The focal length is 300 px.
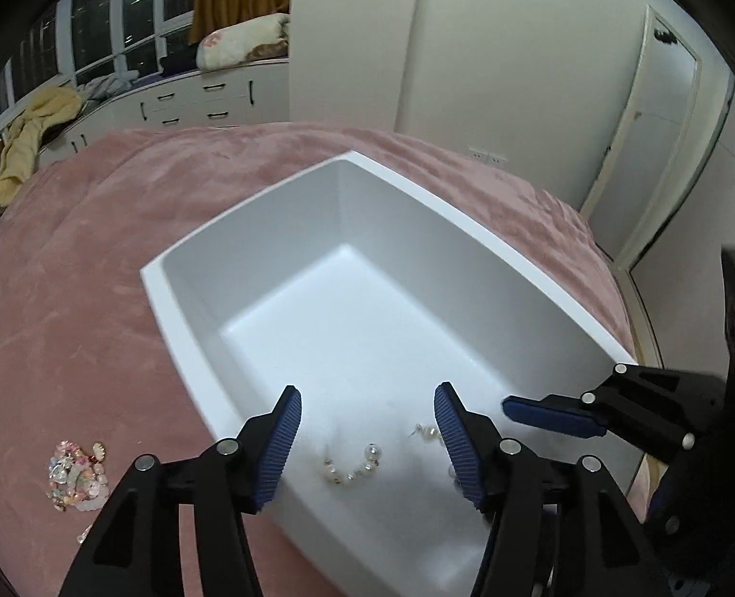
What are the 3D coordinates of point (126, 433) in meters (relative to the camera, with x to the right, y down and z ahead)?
(-0.200, 0.108, 0.162)

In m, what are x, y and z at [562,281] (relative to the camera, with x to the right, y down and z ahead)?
(0.200, -0.021, 0.253)

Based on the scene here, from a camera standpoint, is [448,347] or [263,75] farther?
[263,75]

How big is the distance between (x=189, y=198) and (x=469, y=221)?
346 mm

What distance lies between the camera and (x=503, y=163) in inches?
39.95

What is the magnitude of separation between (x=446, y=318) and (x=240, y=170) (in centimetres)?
33.1

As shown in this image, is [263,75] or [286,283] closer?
[286,283]

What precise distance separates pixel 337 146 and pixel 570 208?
0.386 meters

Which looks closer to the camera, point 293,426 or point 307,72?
point 293,426

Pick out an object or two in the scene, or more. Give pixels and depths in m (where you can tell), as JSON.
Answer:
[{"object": "white box", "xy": [247, 211], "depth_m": 0.187}, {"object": "pink blanket", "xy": [99, 254]}]

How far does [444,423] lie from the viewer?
10.3cm

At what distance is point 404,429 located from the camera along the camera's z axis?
19.3cm

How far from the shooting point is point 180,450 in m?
0.164

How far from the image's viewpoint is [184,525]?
13.0 cm

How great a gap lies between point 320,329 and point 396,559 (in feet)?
0.618

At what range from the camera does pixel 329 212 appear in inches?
9.61

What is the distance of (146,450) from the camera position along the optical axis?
15.8 centimetres

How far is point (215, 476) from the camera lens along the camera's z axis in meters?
0.058
